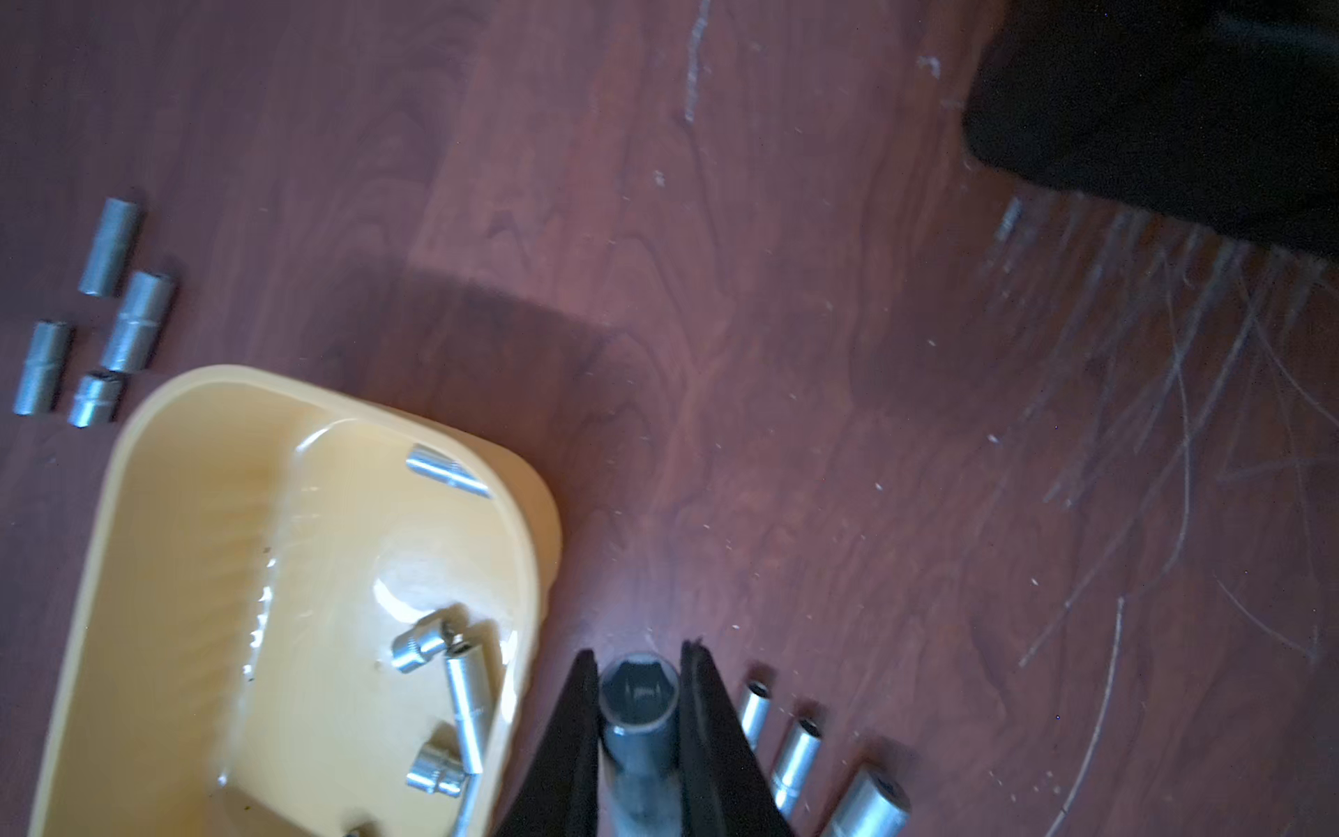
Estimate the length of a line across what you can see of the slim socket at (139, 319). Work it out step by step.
Actual size ~ 5.1 cm
Edges: (120, 371), (156, 275)
Apparent size = sqrt((156 - 120)**2 + (371 - 275)**2) = 103 px
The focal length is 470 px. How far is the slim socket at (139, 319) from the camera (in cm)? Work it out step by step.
Distance = focal length * actual size / apparent size = 470 * 5.1 / 103 = 23.3 cm
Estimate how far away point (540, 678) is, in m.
0.216
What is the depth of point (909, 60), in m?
0.194
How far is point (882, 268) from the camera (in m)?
0.197
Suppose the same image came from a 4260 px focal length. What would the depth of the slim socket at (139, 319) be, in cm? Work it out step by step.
Distance = focal length * actual size / apparent size = 4260 * 5.1 / 103 = 210.9 cm
